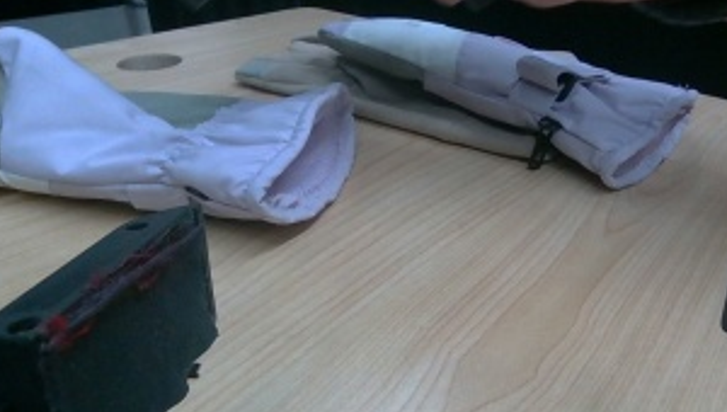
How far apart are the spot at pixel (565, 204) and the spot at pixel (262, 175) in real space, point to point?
Looks like 14.4 cm.
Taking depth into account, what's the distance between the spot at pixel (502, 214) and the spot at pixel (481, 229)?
Roughly 1.7 cm.
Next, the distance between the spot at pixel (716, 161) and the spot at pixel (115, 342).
Close to 32.4 cm.
